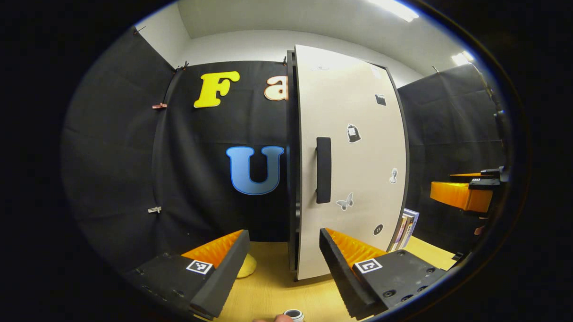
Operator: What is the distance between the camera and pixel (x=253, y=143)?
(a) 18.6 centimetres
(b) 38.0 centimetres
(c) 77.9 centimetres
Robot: c
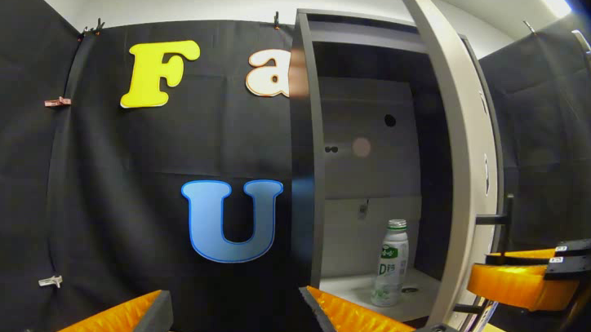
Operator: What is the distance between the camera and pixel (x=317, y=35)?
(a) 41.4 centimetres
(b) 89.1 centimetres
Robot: a
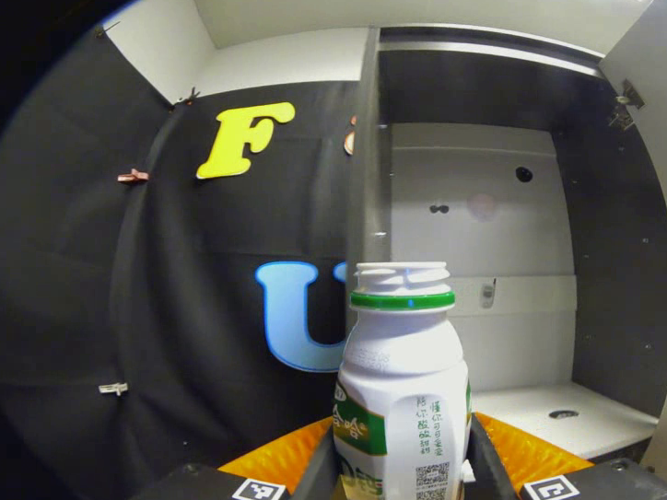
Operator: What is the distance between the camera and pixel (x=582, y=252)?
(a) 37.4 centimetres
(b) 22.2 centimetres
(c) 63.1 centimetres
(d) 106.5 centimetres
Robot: a
